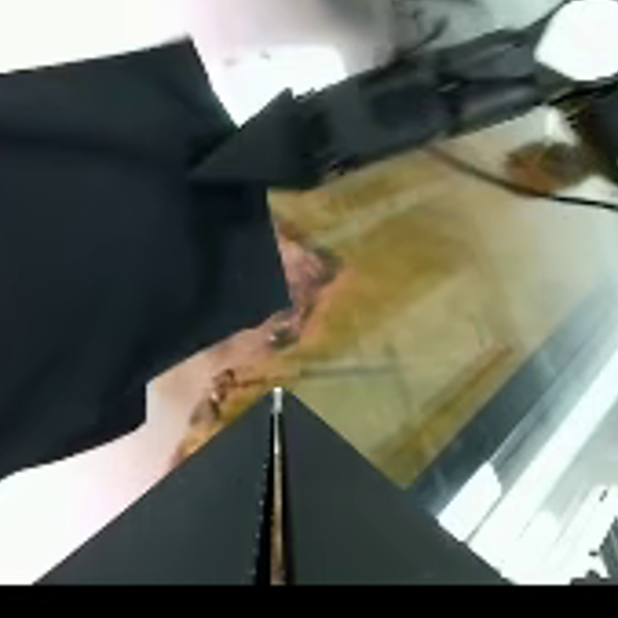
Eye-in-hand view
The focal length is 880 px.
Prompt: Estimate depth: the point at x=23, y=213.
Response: 442 mm or so.

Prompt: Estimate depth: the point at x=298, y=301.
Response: 614 mm or so.

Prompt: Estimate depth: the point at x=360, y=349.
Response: 666 mm or so.

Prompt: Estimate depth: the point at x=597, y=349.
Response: 1018 mm or so.

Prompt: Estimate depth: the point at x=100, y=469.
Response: 465 mm or so.

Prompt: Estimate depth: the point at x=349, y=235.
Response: 674 mm or so.

